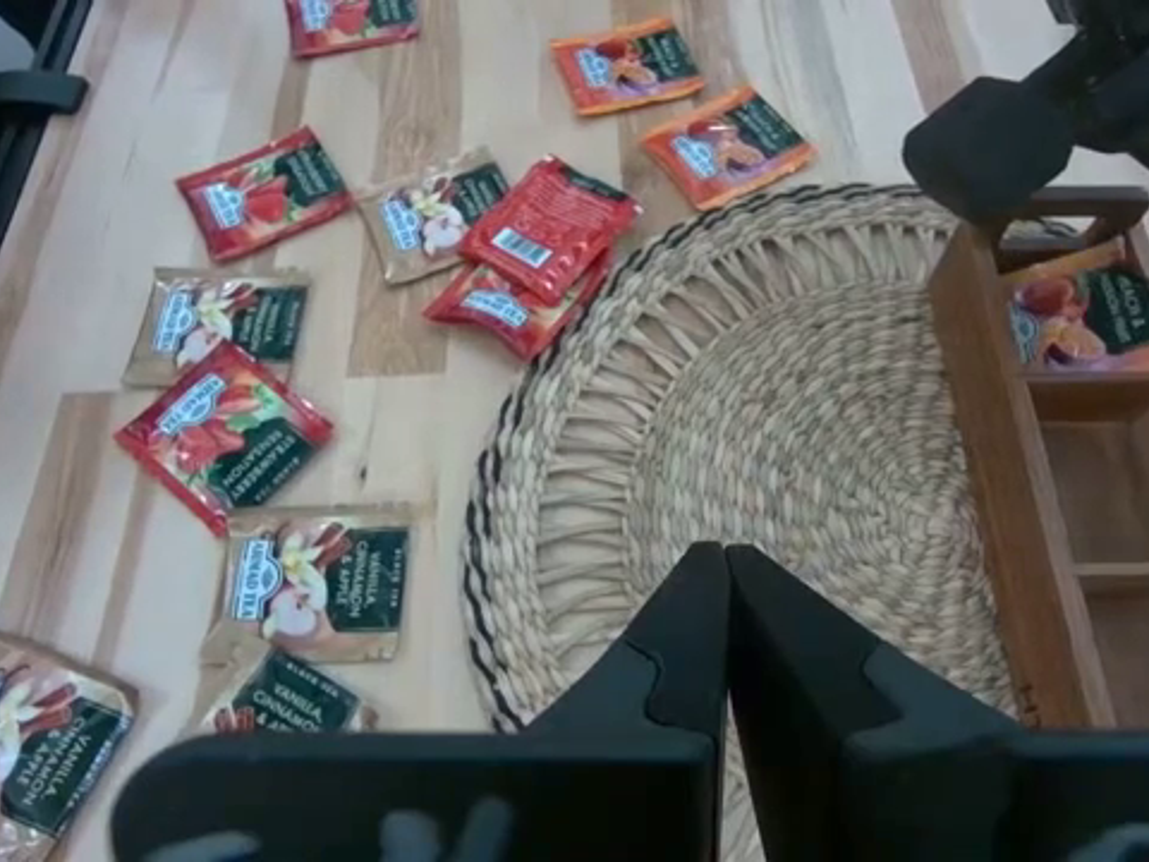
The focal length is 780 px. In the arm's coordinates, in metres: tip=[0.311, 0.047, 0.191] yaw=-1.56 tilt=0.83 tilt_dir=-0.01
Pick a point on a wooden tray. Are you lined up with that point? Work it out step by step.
Wooden tray: pixel (1143, 611)
Where the gripper would land, going straight down: (670, 731)
Gap right in the image ≈ 0.184 m
Gap up in the image ≈ 0.042 m
Image right, in the arm's axes = (cos(yaw), sin(yaw)) = (cos(-1.56), sin(-1.56)) = (0.011, -1.000)
Image up, in the arm's axes = (-sin(yaw), cos(yaw)) = (1.000, 0.011)
Move = gap right × image right + gap up × image up = 0.184 × (0.011, -1.000) + 0.042 × (1.000, 0.011) = (0.044, -0.184) m
Goal = tip + move = (0.311, 0.047) + (0.044, -0.184) = (0.355, -0.137) m
Distance to move = √(0.044² + (-0.184)²) = 0.189 m
Lined up (within 0.02 m)? 0.189 ≥ 0.02, so no
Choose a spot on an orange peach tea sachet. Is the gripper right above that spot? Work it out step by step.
Orange peach tea sachet: pixel (728, 147)
Where the gripper would land, going straight down: (670, 731)
Gap right in the image ≈ 0.035 m
Gap up in the image ≈ 0.300 m
Image right, in the arm's axes = (cos(yaw), sin(yaw)) = (cos(-1.56), sin(-1.56)) = (0.011, -1.000)
Image up, in the arm's axes = (-sin(yaw), cos(yaw)) = (1.000, 0.011)
Move = gap right × image right + gap up × image up = 0.035 × (0.011, -1.000) + 0.300 × (1.000, 0.011) = (0.300, -0.032) m
Goal = tip + move = (0.311, 0.047) + (0.300, -0.032) = (0.611, 0.015) m
Distance to move = √(0.300² + (-0.032)²) = 0.302 m
Lined up (within 0.02 m)? 0.302 ≥ 0.02, so no
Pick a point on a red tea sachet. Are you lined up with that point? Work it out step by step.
Red tea sachet: pixel (266, 195)
Where the gripper would land, going straight down: (670, 731)
Gap right in the image ≈ -0.207 m
Gap up in the image ≈ 0.260 m
Image right, in the arm's axes = (cos(yaw), sin(yaw)) = (cos(-1.56), sin(-1.56)) = (0.011, -1.000)
Image up, in the arm's axes = (-sin(yaw), cos(yaw)) = (1.000, 0.011)
Move = gap right × image right + gap up × image up = -0.207 × (0.011, -1.000) + 0.260 × (1.000, 0.011) = (0.258, 0.210) m
Goal = tip + move = (0.311, 0.047) + (0.258, 0.210) = (0.569, 0.257) m
Distance to move = √(0.258² + 0.210²) = 0.333 m
Lined up (within 0.02 m)? 0.333 ≥ 0.02, so no
